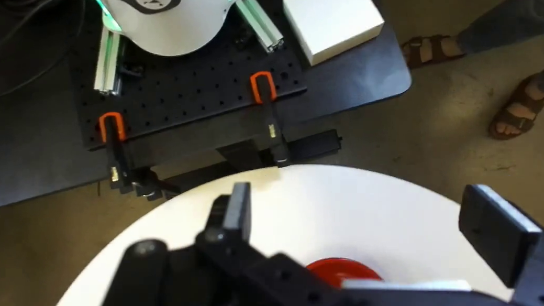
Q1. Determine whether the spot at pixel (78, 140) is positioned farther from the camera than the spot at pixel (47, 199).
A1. No

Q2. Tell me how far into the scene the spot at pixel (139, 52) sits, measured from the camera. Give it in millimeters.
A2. About 533 mm

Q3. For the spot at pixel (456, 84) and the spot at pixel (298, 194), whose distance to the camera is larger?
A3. The spot at pixel (456, 84)

